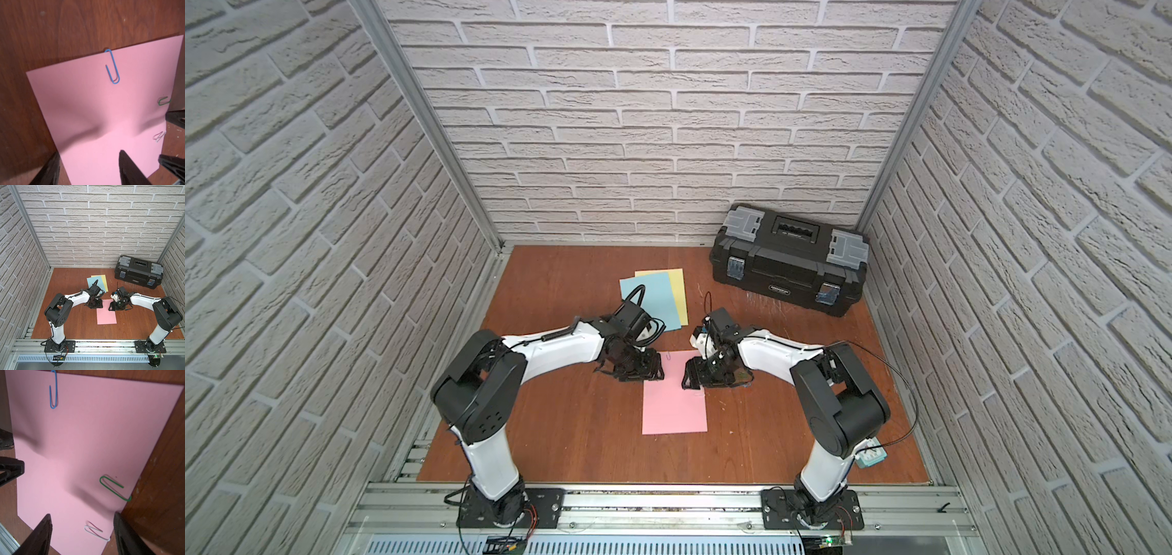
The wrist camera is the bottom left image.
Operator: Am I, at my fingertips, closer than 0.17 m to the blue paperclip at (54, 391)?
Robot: Yep.
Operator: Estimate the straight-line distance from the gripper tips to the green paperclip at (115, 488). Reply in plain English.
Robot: Around 0.040 m to the green paperclip at (115, 488).
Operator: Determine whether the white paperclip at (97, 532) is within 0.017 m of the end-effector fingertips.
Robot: Nope.
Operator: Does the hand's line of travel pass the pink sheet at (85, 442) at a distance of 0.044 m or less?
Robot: Nope.
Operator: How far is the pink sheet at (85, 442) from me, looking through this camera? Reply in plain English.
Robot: It's about 0.091 m away.
